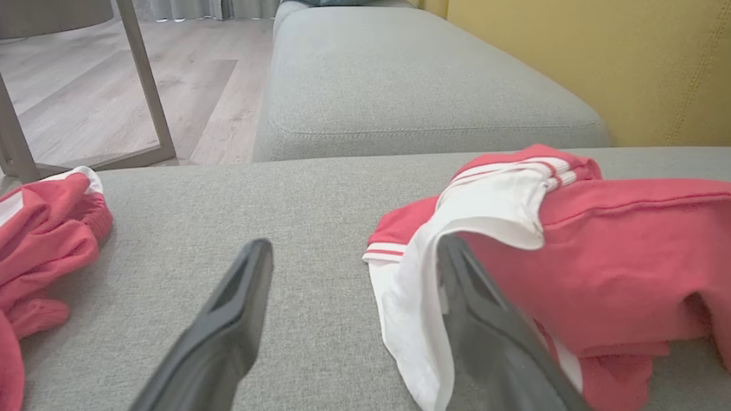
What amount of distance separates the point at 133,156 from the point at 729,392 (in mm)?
1303

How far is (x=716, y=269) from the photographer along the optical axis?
164 millimetres

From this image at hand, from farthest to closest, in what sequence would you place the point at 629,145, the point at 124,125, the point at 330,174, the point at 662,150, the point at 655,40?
the point at 124,125 → the point at 629,145 → the point at 655,40 → the point at 662,150 → the point at 330,174

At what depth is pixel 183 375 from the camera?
65 mm

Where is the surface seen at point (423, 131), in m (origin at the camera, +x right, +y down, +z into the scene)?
(0.085, -0.108, 0.626)

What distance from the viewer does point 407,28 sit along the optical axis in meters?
1.141

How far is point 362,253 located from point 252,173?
18.2 centimetres

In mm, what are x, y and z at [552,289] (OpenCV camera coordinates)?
(77, 34, 174)

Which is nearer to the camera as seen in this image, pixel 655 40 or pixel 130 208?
pixel 130 208

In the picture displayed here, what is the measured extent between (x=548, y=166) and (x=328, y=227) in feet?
0.587

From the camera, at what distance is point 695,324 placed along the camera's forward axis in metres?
0.178

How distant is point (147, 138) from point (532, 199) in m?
1.488

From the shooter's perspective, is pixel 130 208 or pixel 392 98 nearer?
pixel 130 208

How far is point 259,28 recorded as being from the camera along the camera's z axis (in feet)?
10.158

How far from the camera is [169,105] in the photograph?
65.93 inches

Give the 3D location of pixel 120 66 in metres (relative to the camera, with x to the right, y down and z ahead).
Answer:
(-1.290, -0.737, 2.178)

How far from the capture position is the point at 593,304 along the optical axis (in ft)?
0.553

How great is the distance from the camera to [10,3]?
0.734 m

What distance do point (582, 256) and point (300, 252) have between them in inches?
7.22

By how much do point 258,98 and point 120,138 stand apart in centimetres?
57.9

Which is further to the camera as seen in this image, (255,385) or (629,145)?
(629,145)

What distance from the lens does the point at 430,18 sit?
1.375 metres

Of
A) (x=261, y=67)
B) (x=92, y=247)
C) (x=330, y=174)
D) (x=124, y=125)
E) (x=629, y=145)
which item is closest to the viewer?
(x=92, y=247)
